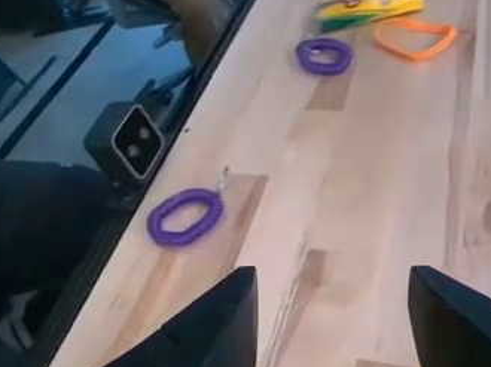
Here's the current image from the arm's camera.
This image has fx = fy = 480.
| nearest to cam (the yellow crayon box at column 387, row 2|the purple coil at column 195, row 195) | purple coil |
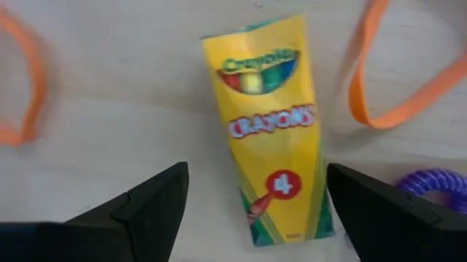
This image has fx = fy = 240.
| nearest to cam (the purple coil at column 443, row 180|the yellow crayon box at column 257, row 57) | yellow crayon box |
